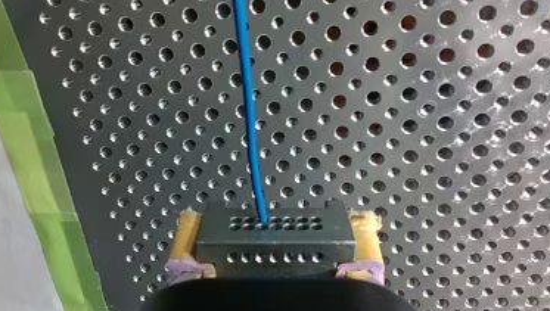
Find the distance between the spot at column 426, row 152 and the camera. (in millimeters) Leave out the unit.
273
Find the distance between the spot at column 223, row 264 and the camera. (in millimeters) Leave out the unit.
114
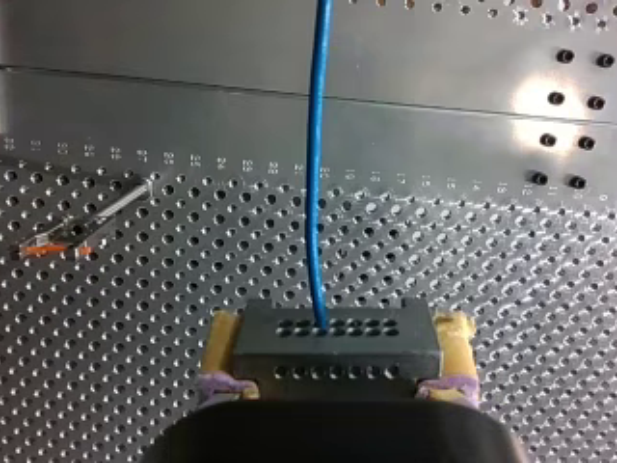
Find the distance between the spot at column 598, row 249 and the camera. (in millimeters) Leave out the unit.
463
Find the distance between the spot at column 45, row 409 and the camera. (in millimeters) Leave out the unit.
517
